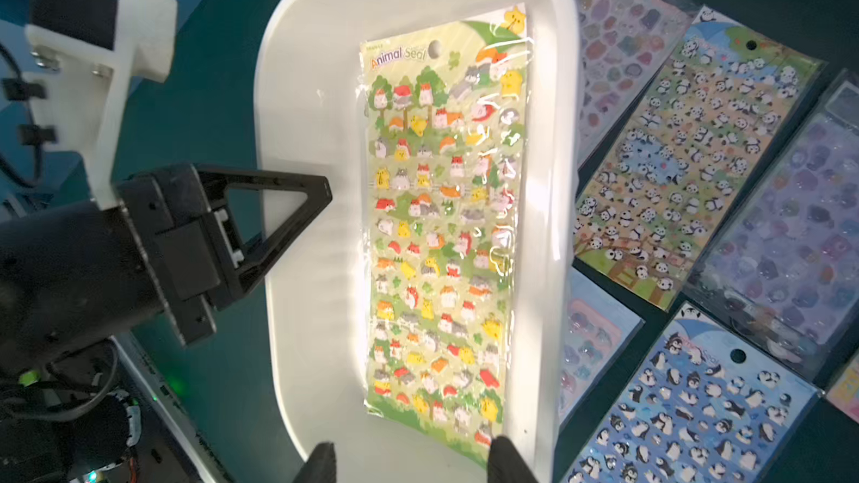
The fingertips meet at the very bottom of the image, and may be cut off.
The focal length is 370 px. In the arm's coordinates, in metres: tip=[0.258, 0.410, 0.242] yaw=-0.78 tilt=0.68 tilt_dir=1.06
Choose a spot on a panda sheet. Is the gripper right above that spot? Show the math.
Panda sheet: at (679, 147)
Where the gripper would land: (452, 397)
Error right in the image ≈ 0.183 m
Error up in the image ≈ 0.177 m
Image right, in the arm's axes = (cos(yaw), sin(yaw)) = (cos(-0.78), sin(-0.78)) = (0.711, -0.703)
Image up, in the arm's axes = (-sin(yaw), cos(yaw)) = (0.703, 0.711)
Move = error right × image right + error up × image up = 0.183 × (0.711, -0.703) + 0.177 × (0.703, 0.711) = (0.255, -0.003) m
Goal = tip + move = (0.258, 0.410) + (0.255, -0.003) = (0.513, 0.407) m
Distance to move = √(0.255² + (-0.003)²) = 0.255 m
Lined up (within 0.02 m)? 0.255 ≥ 0.02, so no
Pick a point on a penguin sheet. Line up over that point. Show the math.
Penguin sheet: at (668, 458)
Where the gripper would land: (452, 397)
Error right in the image ≈ 0.152 m
Error up in the image ≈ -0.050 m
Image right, in the arm's axes = (cos(yaw), sin(yaw)) = (cos(-0.78), sin(-0.78)) = (0.711, -0.703)
Image up, in the arm's axes = (-sin(yaw), cos(yaw)) = (0.703, 0.711)
Move = error right × image right + error up × image up = 0.152 × (0.711, -0.703) + (-0.050) × (0.703, 0.711) = (0.073, -0.142) m
Goal = tip + move = (0.258, 0.410) + (0.073, -0.142) = (0.331, 0.268) m
Distance to move = √(0.073² + (-0.142)²) = 0.160 m
Lined up before moving (within 0.02 m)? 0.160 ≥ 0.02, so no
